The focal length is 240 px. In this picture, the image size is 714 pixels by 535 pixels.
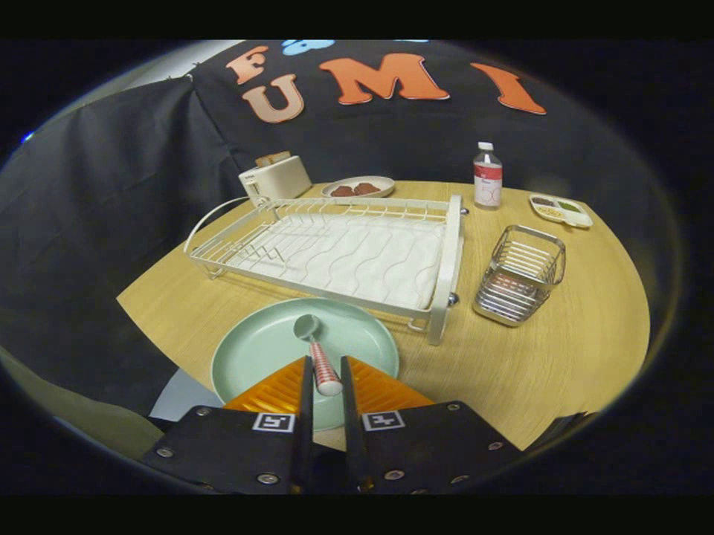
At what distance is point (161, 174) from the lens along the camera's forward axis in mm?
732

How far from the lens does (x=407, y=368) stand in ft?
0.757

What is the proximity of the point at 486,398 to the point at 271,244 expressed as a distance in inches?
18.74

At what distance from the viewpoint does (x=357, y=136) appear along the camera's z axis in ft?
2.331

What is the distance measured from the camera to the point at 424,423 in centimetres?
6.5

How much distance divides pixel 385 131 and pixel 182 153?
88.5cm

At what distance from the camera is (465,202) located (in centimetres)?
51.6

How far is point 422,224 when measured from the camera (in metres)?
0.426

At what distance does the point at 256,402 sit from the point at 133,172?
115.0 cm

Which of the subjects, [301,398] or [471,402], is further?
[471,402]

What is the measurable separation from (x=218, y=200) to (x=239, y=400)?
1.198 m

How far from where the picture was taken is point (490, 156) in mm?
384

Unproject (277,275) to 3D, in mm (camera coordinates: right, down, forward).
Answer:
(-130, 14, 385)

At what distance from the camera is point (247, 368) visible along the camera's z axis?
23.3 centimetres

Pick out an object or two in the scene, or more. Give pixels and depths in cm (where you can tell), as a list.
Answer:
- spoon (317,355)
- plate (250,348): 25.6 cm

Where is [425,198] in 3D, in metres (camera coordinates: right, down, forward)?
(0.172, -0.195, 0.565)

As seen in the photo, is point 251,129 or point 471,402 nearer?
point 471,402

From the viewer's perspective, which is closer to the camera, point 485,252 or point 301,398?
point 301,398
